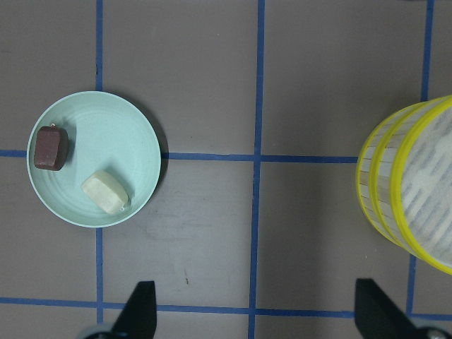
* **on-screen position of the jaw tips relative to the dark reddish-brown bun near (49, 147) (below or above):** below
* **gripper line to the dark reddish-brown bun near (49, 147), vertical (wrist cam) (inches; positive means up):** 2.3
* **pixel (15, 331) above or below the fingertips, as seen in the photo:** below
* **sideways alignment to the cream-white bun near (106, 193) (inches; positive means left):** 7.2
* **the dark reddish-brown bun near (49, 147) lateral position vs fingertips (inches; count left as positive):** 10.4
